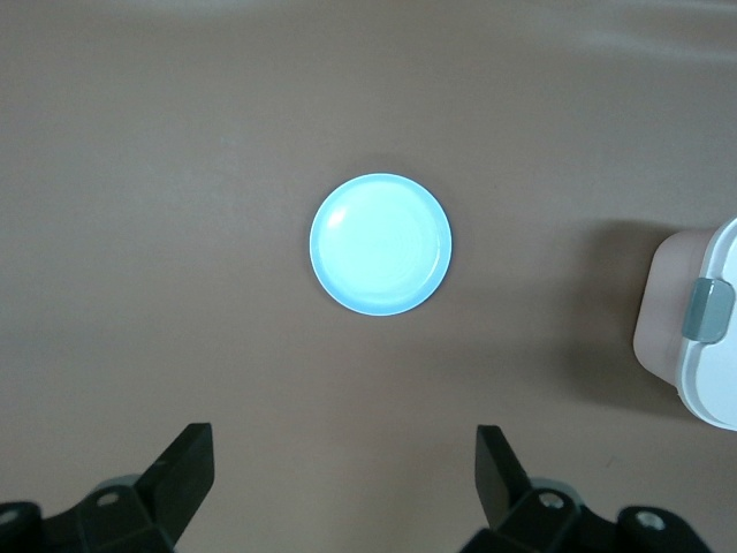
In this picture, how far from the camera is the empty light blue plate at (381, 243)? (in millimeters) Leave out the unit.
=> 598
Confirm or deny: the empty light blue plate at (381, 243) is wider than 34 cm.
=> No.
